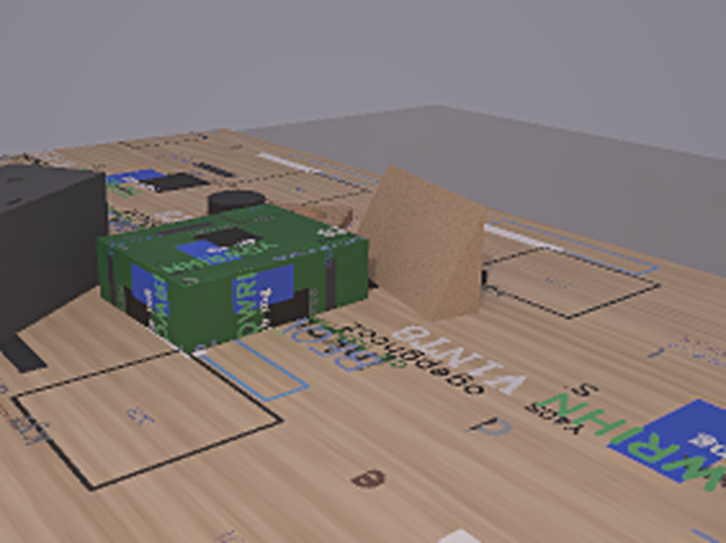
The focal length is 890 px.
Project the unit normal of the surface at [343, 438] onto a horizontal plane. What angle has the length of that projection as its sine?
0°.
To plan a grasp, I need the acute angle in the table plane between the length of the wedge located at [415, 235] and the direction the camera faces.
27°.
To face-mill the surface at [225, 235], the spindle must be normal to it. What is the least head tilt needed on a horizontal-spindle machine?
90°.
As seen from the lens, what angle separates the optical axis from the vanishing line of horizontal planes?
20°.
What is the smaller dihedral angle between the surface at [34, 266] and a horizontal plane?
90°.
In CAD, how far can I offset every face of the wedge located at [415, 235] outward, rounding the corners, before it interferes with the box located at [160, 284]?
18 mm.
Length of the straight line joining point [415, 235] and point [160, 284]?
170 mm.
